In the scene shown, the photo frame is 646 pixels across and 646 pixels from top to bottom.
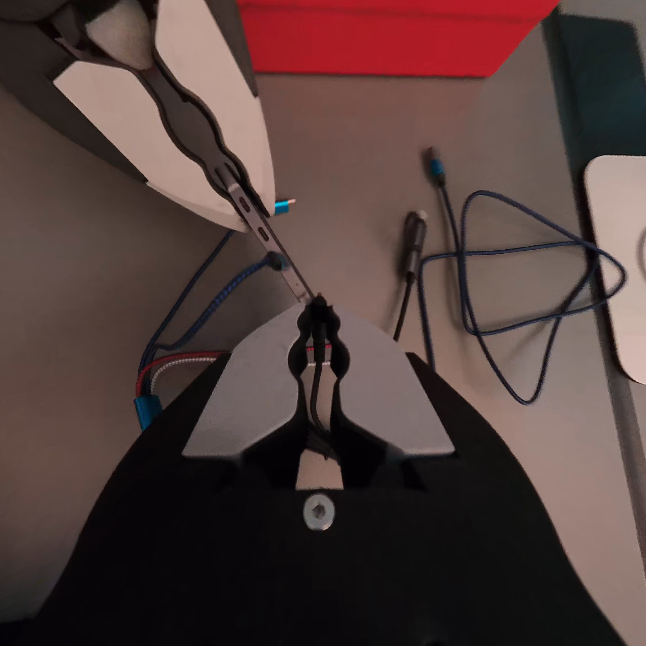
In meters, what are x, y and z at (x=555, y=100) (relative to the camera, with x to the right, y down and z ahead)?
(0.237, -0.227, 0.276)

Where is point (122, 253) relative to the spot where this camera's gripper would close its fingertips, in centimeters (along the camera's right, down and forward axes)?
(-15.0, -4.5, 5.9)

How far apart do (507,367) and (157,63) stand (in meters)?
0.297

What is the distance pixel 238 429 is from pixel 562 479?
0.969 ft

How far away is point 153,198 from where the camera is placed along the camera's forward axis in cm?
21.2

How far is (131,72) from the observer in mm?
108

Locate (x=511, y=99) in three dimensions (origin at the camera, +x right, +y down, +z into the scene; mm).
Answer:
(187, -222, 269)

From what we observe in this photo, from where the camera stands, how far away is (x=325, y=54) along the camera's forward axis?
0.730 ft

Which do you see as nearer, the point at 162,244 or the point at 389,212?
the point at 162,244

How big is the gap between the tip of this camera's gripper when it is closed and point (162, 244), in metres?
0.148

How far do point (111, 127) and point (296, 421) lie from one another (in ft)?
0.468

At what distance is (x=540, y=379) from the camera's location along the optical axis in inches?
8.54

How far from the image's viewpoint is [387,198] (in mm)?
239

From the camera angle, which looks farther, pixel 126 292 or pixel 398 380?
pixel 126 292

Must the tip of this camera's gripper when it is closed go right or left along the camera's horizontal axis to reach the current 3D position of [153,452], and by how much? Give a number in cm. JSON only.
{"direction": "left", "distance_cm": 3.9}

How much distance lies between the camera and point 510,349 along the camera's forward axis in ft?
0.780

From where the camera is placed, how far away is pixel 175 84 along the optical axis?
0.113 m

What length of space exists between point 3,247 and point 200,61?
20.3 centimetres

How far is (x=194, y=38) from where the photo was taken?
0.108 m

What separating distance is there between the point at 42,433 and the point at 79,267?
0.117 meters

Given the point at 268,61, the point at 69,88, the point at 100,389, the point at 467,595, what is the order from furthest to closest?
the point at 268,61 > the point at 100,389 > the point at 69,88 > the point at 467,595

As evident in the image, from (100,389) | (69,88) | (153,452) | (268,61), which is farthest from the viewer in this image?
(268,61)

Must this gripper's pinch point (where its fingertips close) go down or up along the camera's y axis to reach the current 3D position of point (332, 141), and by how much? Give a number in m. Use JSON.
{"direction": "up", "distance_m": 0.153}

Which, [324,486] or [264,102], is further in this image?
[264,102]

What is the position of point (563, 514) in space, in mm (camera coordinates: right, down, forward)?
(200, 159, 226)

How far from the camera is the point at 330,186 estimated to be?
0.233m
